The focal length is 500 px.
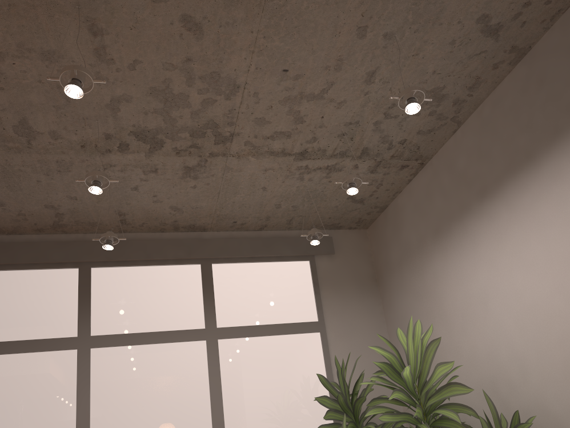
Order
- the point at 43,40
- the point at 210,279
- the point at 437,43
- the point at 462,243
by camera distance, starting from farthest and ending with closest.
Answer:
1. the point at 210,279
2. the point at 462,243
3. the point at 437,43
4. the point at 43,40

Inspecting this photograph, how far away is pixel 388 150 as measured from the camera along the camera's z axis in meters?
3.75

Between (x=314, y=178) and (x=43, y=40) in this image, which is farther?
(x=314, y=178)

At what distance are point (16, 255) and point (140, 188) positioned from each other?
1.27 m

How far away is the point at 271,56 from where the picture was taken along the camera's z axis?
275 cm

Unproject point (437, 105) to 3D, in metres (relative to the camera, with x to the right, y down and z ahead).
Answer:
(0.97, -0.69, 3.32)

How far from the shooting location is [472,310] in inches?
134

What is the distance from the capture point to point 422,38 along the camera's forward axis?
9.08ft

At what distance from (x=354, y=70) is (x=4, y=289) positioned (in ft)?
10.4

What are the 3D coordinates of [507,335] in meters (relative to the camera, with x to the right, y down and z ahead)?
(1.37, 0.74, 3.06)

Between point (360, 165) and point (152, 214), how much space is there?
174 cm

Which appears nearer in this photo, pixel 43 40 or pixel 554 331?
pixel 43 40

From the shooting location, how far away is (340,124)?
3.38 meters

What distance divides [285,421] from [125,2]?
3216mm

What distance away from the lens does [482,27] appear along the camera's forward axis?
2.75 m

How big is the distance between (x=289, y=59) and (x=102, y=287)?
8.30 ft

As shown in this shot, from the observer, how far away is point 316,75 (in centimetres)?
292

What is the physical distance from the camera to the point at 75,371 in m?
3.82

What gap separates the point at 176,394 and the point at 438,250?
2349 mm

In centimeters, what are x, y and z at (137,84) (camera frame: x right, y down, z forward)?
(-80, -69, 280)

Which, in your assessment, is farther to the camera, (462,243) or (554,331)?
(462,243)

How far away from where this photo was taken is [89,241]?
428cm

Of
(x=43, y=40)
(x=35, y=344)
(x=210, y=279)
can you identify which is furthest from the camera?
(x=210, y=279)
